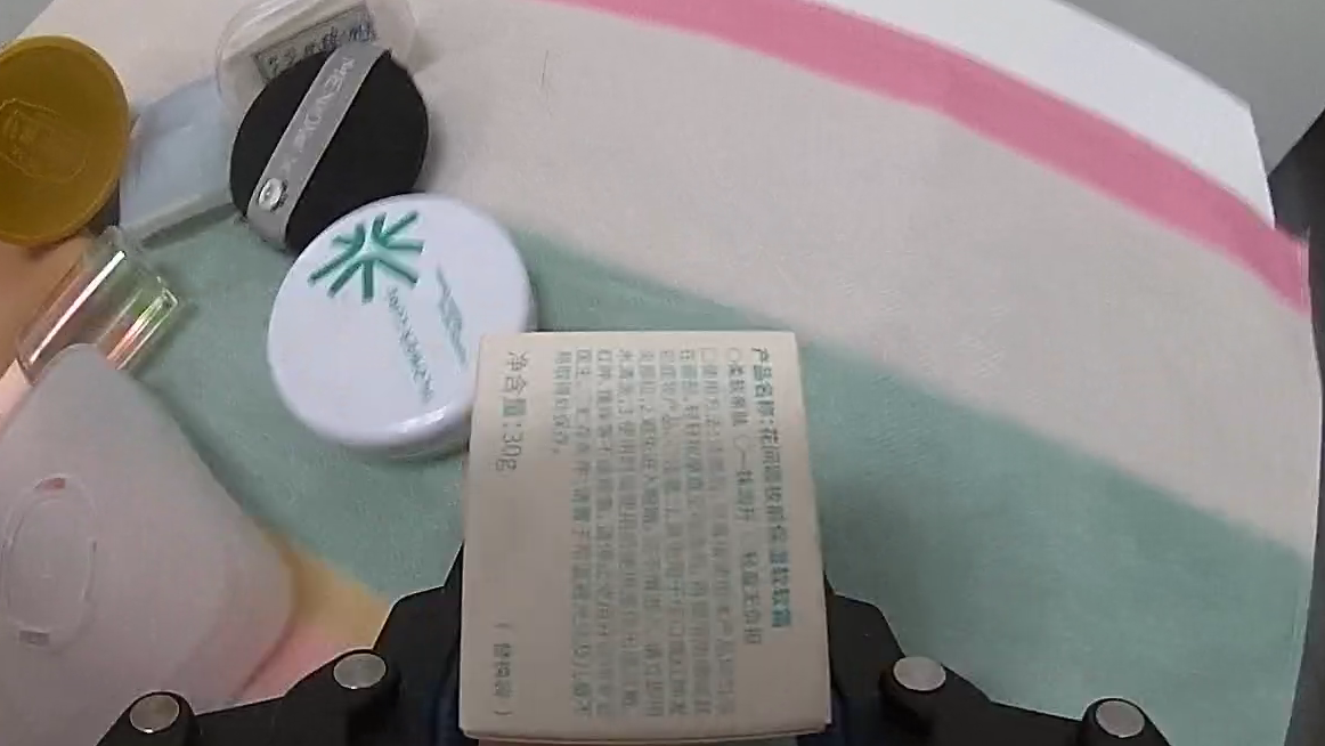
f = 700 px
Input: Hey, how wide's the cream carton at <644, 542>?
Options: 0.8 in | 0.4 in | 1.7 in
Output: 1.7 in
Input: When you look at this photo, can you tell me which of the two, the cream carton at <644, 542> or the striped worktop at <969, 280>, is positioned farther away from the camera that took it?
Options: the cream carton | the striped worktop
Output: the striped worktop
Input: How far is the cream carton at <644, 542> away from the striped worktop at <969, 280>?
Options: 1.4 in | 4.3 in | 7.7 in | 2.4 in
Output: 4.3 in
